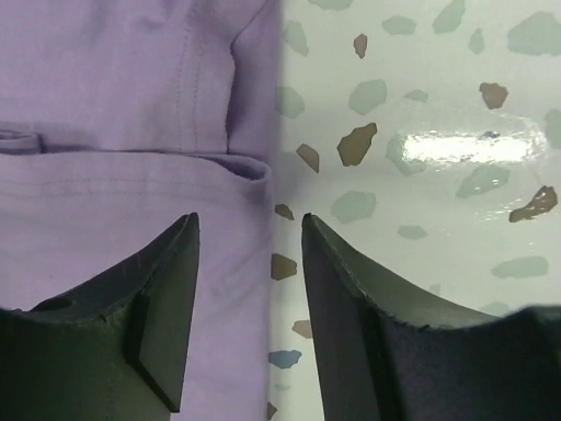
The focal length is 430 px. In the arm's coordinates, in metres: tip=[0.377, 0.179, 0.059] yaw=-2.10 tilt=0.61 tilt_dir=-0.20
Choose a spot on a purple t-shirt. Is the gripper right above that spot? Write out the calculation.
Purple t-shirt: at (77, 43)
Spot straight below the gripper: (265, 195)
Error right in the picture ≈ -0.078 m
Error up in the picture ≈ 0.060 m
Picture right, in the arm's axes = (cos(yaw), sin(yaw)) = (cos(-2.10), sin(-2.10)) = (-0.505, -0.863)
Picture up, in the arm's axes = (-sin(yaw), cos(yaw)) = (0.863, -0.505)
Move = error right × picture right + error up × picture up = -0.078 × (-0.505, -0.863) + 0.060 × (0.863, -0.505) = (0.091, 0.037) m
New position = tip + move = (0.377, 0.179) + (0.091, 0.037) = (0.468, 0.216) m
Length of the move = √(0.091² + 0.037²) = 0.098 m
Lined up (within 0.02 m)? 0.098 ≥ 0.02, so no
